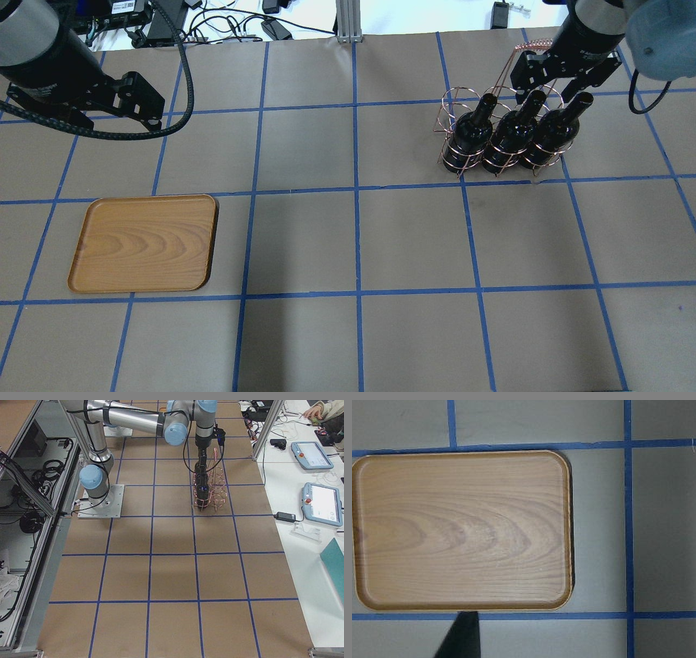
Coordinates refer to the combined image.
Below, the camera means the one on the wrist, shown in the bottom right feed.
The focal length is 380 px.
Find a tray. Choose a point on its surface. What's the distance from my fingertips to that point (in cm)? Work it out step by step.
Where the fingertips would meet: pixel (593, 619), depth ~ 16.0 cm
Tray: pixel (459, 531), depth ~ 53.8 cm
Ahead = object depth - fingertip depth = 53.8 - 16.0 = 37.8 cm
Right of the fingertips ~ -16.2 cm
Down from the fingertips ~ 1.4 cm
Total distance = sqrt(ahead**2 + right**2 + down**2) = sqrt(37.8**2 + (-16.2)**2 + 1.4**2) = 41.1 cm
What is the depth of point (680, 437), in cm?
51.6
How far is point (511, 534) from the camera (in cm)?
53.5
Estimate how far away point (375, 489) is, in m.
0.539
